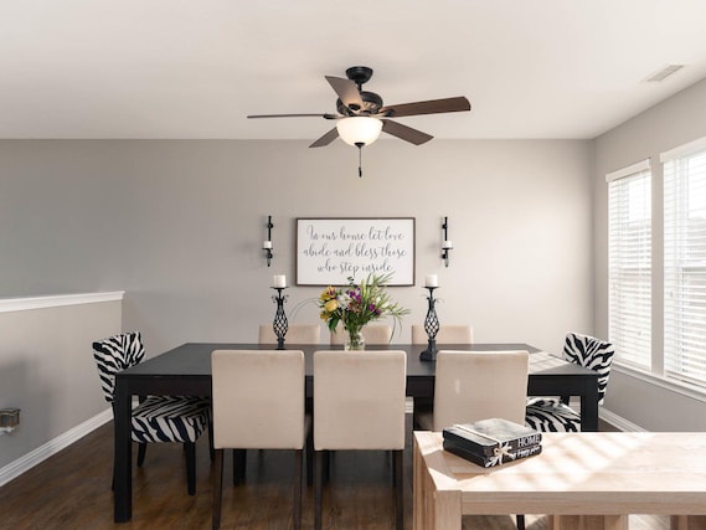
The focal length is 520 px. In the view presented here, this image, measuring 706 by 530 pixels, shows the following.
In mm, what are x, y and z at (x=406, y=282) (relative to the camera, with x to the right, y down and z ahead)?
(485, 157, 4684)

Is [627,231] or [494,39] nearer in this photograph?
[494,39]

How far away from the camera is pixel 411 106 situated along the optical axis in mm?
2615

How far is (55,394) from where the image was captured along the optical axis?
3.72 meters

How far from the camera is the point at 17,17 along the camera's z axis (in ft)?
8.08

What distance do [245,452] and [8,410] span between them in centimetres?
146

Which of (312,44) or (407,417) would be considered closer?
(312,44)

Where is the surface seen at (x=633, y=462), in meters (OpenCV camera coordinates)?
(0.78, 0.55, 1.44)

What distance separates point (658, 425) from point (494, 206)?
85.0 inches

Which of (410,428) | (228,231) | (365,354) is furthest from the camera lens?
(228,231)

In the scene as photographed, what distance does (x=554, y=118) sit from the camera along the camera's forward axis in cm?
406

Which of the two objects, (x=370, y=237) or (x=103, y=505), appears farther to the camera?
(x=370, y=237)

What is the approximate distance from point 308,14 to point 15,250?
386 centimetres

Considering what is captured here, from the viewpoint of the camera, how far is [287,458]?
358 cm

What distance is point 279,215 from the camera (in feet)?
15.6

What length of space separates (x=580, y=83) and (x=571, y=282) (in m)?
1.97

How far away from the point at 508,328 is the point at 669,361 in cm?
136

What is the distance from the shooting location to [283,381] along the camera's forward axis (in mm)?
2485

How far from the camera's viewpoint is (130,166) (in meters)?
4.76

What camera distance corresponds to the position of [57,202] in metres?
4.77

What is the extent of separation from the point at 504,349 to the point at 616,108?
6.66ft

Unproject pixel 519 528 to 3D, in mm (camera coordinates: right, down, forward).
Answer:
(805, 1273, 2491)

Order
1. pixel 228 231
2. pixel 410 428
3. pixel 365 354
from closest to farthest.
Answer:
pixel 365 354 → pixel 410 428 → pixel 228 231
